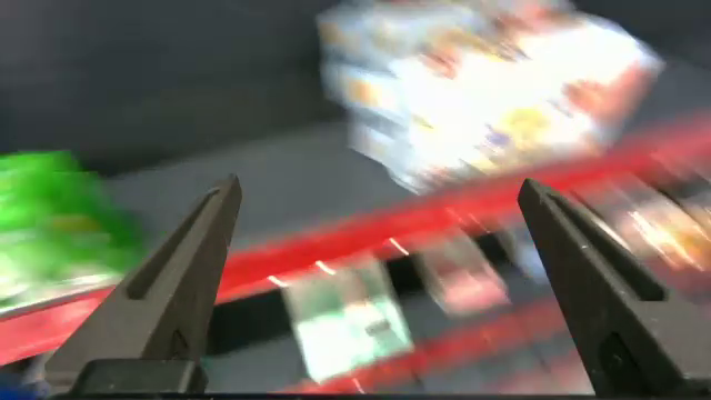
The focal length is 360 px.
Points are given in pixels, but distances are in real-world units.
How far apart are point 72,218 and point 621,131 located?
50.4 cm

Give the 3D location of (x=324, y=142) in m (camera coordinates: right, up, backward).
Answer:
(-0.032, 0.071, -0.415)

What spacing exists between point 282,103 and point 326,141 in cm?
10.4

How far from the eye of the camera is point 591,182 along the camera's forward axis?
0.348m

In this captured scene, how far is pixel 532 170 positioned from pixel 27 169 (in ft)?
1.342

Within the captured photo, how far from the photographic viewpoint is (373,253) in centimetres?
34.3

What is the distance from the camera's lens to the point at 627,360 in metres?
0.078

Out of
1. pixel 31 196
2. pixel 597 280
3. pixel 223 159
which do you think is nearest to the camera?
pixel 597 280

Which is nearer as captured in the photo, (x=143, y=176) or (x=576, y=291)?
(x=576, y=291)

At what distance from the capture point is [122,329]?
0.238 ft

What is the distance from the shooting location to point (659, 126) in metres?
0.379

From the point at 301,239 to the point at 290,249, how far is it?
0.014m

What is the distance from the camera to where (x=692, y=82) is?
0.435m

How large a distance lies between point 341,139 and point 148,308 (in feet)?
1.160

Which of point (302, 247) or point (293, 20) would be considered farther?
point (293, 20)

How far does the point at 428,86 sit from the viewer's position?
0.946 feet

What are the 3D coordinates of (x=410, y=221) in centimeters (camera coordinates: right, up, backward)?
(5.2, -1.5, -33.1)

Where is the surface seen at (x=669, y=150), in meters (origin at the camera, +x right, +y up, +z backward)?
(0.314, 0.054, -0.354)

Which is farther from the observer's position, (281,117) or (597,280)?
(281,117)

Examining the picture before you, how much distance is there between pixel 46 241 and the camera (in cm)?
26.1

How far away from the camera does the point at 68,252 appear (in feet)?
0.905

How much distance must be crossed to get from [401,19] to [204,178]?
0.269 m

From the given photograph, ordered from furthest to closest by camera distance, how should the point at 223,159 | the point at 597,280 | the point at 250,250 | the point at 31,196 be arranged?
the point at 223,159, the point at 250,250, the point at 31,196, the point at 597,280
